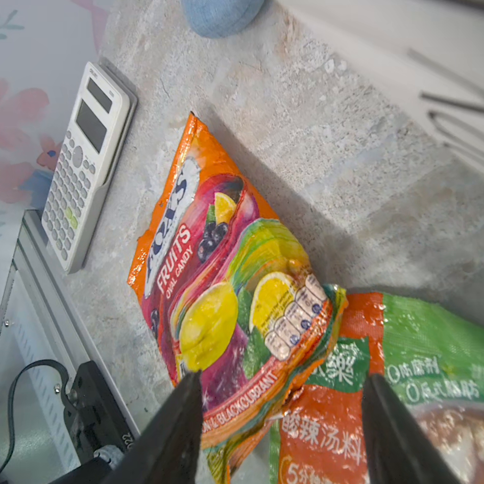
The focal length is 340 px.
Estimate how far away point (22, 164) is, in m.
0.394
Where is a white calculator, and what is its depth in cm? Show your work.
Location: (106, 104)
Edge pixels: (55, 252), (112, 79)
Size in pixels = √((112 - 55)² + (252 - 79)²) = 182 px
Physical size ≈ 16.4 cm
Distance = focal length · physical size / size in pixels = 340 · 16.4 / 182 = 30.6 cm
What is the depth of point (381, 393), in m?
0.087
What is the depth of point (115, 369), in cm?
28.8
